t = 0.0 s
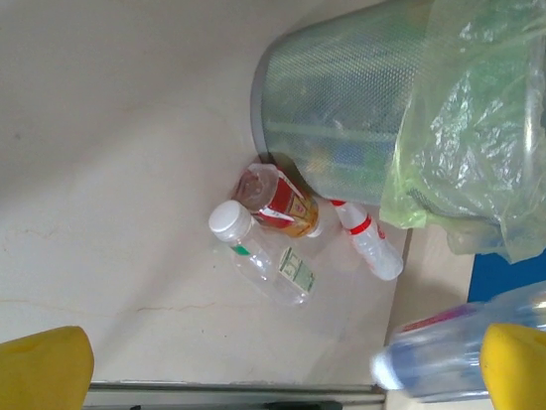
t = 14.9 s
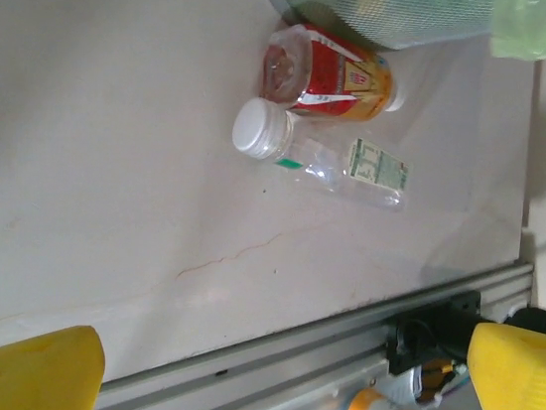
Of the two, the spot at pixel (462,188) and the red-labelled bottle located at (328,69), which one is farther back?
the spot at pixel (462,188)
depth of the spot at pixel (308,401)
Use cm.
37.1cm
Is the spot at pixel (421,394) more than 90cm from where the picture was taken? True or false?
false
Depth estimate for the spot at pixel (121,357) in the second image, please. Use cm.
25.9cm
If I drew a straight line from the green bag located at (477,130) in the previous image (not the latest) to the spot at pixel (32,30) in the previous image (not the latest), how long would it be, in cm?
31.7cm
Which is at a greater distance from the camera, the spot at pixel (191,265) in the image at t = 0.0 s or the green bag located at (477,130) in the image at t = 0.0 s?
the spot at pixel (191,265) in the image at t = 0.0 s
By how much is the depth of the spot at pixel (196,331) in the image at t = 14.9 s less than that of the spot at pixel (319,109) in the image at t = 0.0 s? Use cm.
9.7cm
